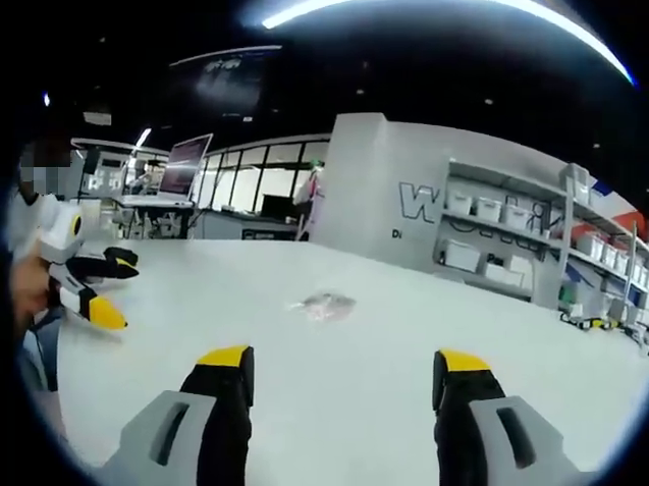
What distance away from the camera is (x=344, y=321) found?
32.9 centimetres

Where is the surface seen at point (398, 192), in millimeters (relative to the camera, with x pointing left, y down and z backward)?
(-973, -683, -2675)

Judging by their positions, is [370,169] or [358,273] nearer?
[358,273]

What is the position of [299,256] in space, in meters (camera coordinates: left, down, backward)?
(0.095, 0.049, -0.797)

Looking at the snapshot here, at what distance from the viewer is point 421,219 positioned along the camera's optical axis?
255.1 centimetres

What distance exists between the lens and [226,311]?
0.280 m

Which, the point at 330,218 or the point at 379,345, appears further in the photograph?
the point at 330,218

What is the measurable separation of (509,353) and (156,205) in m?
0.946

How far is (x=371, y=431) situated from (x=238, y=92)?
2.846 ft

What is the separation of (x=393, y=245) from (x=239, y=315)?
2638 mm

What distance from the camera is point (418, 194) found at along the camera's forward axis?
2565 millimetres

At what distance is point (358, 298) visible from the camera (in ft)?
1.508

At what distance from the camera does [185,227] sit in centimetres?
76.6

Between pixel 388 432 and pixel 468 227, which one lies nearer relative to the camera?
pixel 388 432

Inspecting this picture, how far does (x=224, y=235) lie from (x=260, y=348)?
93.87 inches

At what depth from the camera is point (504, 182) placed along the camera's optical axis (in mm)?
1784

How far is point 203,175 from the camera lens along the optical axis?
5307mm

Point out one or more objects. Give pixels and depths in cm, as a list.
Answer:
- bag (323,305): 37.3 cm
